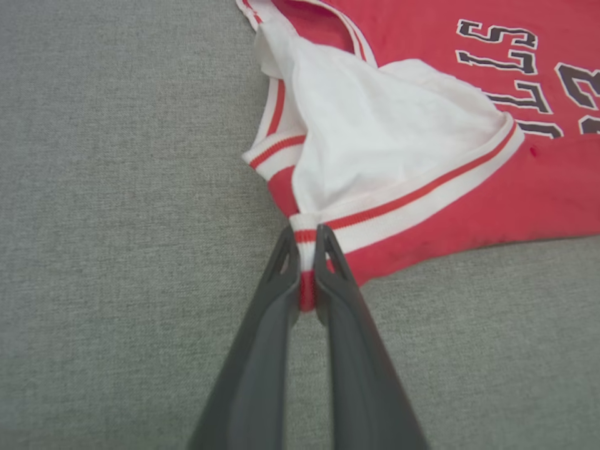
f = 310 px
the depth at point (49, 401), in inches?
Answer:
4.4
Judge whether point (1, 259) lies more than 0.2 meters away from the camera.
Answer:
No.
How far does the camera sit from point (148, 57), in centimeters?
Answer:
16.5
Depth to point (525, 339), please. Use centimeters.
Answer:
14.6
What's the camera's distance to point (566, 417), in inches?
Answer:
5.5
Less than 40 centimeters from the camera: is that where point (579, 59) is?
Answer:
Yes.
